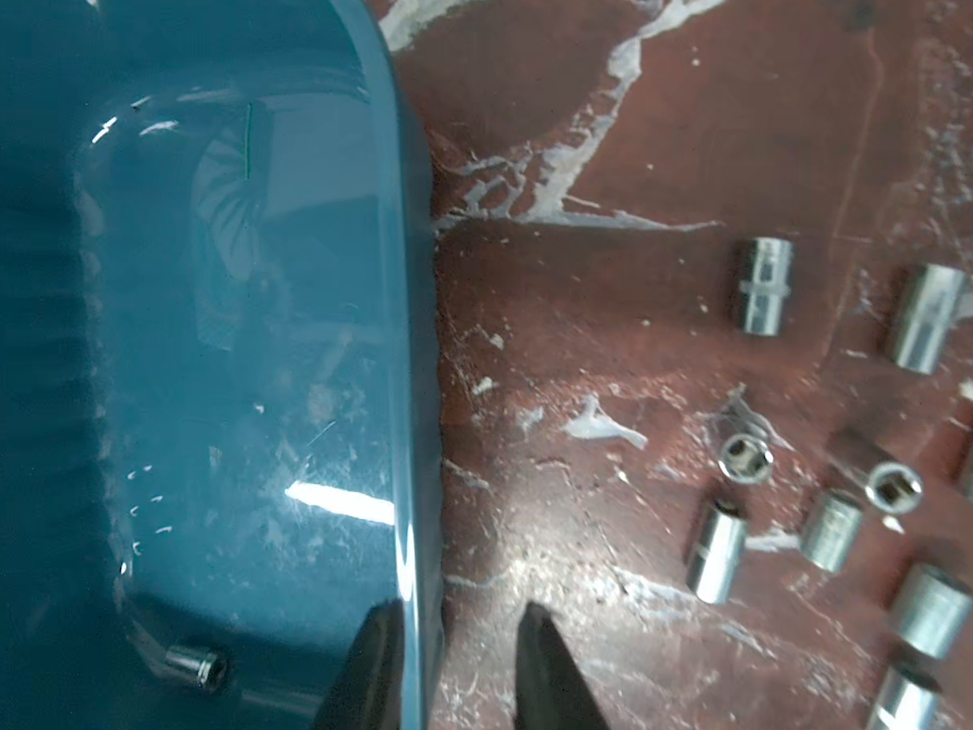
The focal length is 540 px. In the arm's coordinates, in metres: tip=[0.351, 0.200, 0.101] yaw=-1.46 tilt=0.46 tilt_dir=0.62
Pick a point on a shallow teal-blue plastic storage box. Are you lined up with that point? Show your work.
Shallow teal-blue plastic storage box: pixel (139, 154)
Where the gripper would land: (518, 468)
Gap right in the picture ~ -0.142 m
Gap up in the picture ~ 0.100 m
Picture right, in the arm's axes = (cos(yaw), sin(yaw)) = (cos(-1.46), sin(-1.46)) = (0.111, -0.994)
Picture up, in the arm's axes = (-sin(yaw), cos(yaw)) = (0.994, 0.111)
Move = gap right * picture right + gap up * picture up = -0.142 * (0.111, -0.994) + 0.100 * (0.994, 0.111) = (0.084, 0.152) m
Goal = tip + move = (0.351, 0.200) + (0.084, 0.152) = (0.435, 0.352) m
Distance to move = sqrt(0.084**2 + 0.152**2) = 0.174 m
Lined up (within 0.02 m)? 0.174 >= 0.02, so no
